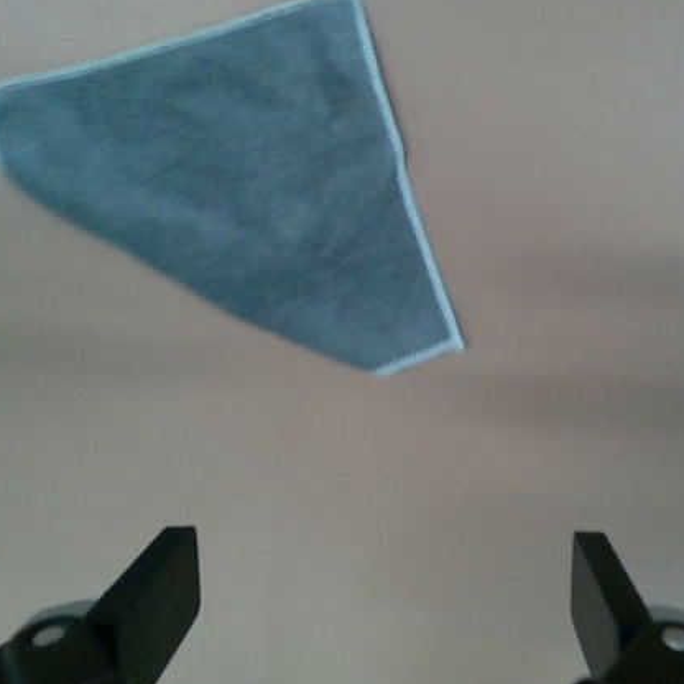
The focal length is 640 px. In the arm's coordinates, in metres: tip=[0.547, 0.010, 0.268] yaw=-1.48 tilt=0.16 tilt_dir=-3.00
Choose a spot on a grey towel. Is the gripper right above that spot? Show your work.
Grey towel: at (234, 152)
Spot straight below the gripper: (409, 291)
Gap right in the picture ~ -0.105 m
Gap up in the picture ~ 0.091 m
Picture right, in the arm's axes = (cos(yaw), sin(yaw)) = (cos(-1.48), sin(-1.48)) = (0.091, -0.996)
Picture up, in the arm's axes = (-sin(yaw), cos(yaw)) = (0.996, 0.091)
Move = gap right * picture right + gap up * picture up = -0.105 * (0.091, -0.996) + 0.091 * (0.996, 0.091) = (0.081, 0.113) m
New position = tip + move = (0.547, 0.010) + (0.081, 0.113) = (0.628, 0.123) m
Distance to move = sqrt(0.081**2 + 0.113**2) = 0.139 m
Lined up (within 0.02 m)? 0.139 >= 0.02, so no
